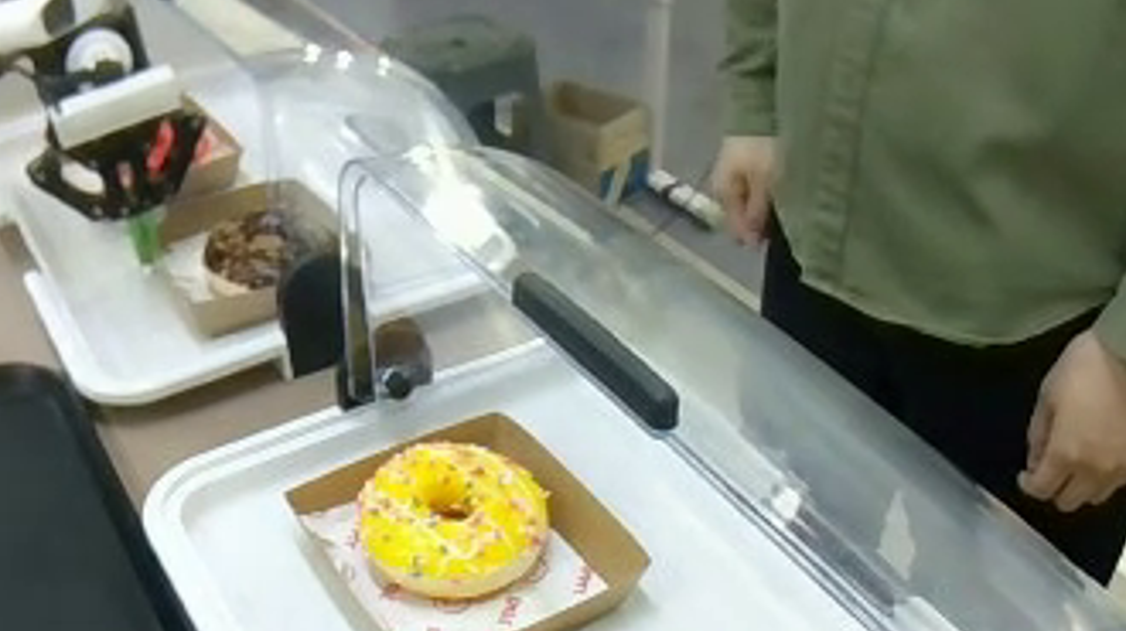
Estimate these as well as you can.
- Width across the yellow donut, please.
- about 0.090 m
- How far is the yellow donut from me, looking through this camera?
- about 0.614 m
